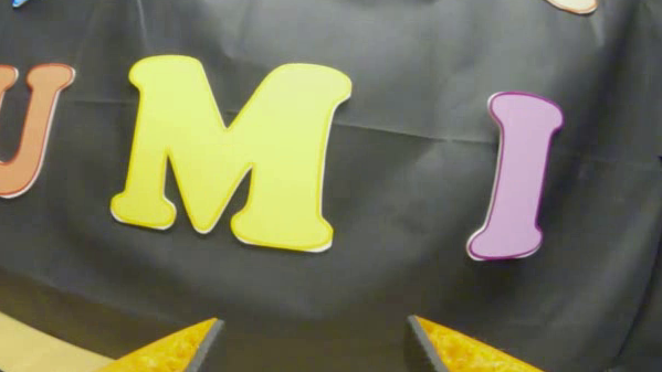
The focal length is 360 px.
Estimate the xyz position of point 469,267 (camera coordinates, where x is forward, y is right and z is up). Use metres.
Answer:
(0.571, 0.242, -0.162)

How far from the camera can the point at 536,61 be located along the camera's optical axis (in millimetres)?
580

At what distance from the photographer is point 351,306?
0.550 metres

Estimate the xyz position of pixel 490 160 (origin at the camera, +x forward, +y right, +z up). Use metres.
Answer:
(0.559, 0.272, 0.048)

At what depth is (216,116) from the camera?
53.4cm

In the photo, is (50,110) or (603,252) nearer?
(50,110)

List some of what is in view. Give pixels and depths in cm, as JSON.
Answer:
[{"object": "wall", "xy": [405, 38], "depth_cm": 57.6}]

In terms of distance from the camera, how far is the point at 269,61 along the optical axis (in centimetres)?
54.6

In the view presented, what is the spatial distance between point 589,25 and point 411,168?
0.610m

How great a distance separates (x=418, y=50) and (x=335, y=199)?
33.5 cm

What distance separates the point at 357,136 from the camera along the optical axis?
0.554 meters

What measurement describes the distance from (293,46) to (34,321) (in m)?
0.867

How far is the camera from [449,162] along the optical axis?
1.833 feet

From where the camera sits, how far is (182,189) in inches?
20.77

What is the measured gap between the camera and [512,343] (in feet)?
1.982

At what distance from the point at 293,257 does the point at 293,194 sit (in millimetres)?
112
